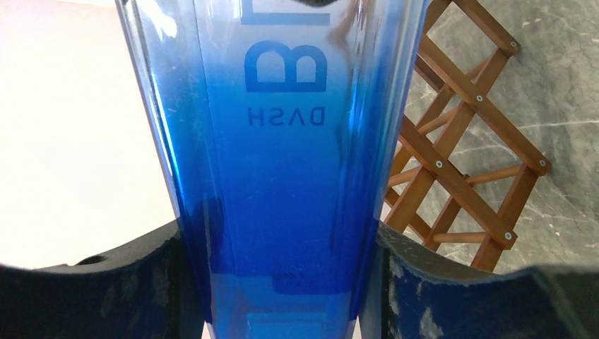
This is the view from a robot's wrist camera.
(1) What is the Euclidean distance between the point at 492,137 and the point at 357,26 in millimeters?
Solution: 446 mm or so.
(2) Of the point at 357,26 and the point at 39,192, which has the smaller depth?
Solution: The nearer one is the point at 357,26.
(3) Compute the depth of the point at 492,137 in camera coordinates. (Unit: millimeters)
Solution: About 428 mm.
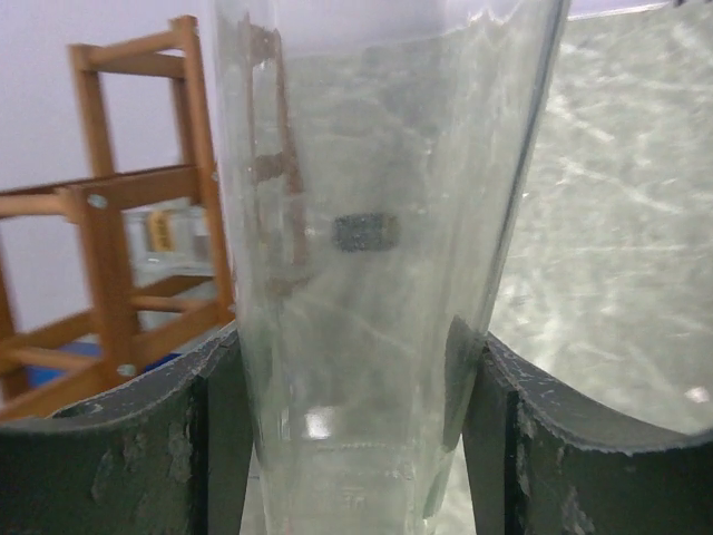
(4) What is the Euclidean distance between the point at 477,351 and the point at 486,389 in millimeters?
Solution: 13 mm or so.
(5) Compute the depth of the point at 510,359 in camera coordinates. (Unit: millimeters)
Solution: About 107 mm.
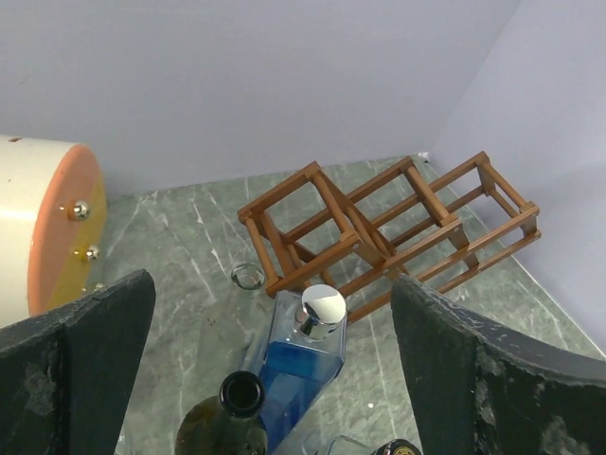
(6) What is the Euclidean distance between the point at 498,59 and the point at 225,203 in millimeters?
Solution: 657 mm or so.
(7) Compute the depth of the point at 330,50 in camera coordinates. (Unit: millimeters)
Solution: About 702 mm.
